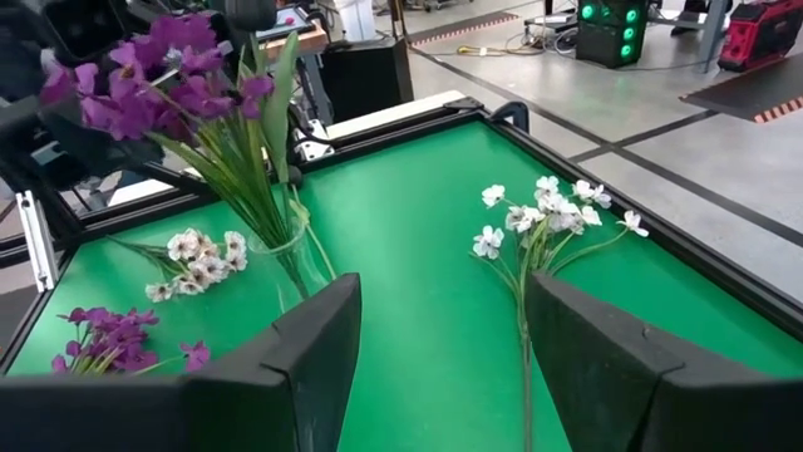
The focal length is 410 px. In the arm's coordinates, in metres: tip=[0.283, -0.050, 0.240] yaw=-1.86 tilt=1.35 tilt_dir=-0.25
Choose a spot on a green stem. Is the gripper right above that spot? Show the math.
Green stem: pixel (590, 250)
Going straight down, the gripper lands: below the image
Offset right in the image: about 0.161 m
Offset up in the image: about 0.280 m
Image right, in the arm's axes = (cos(yaw), sin(yaw)) = (cos(-1.86), sin(-1.86)) = (-0.285, -0.958)
Image up, in the arm's axes = (-sin(yaw), cos(yaw)) = (0.958, -0.285)
Move = offset right * image right + offset up * image up = 0.161 * (-0.285, -0.958) + 0.280 * (0.958, -0.285) = (0.222, -0.234) m
Target = tip + move = (0.283, -0.050) + (0.222, -0.234) = (0.505, -0.284) m
Length of the move = sqrt(0.222^2 + (-0.234)^2) = 0.323 m
Lined up (within 0.02 m)? 0.323 >= 0.02, so no
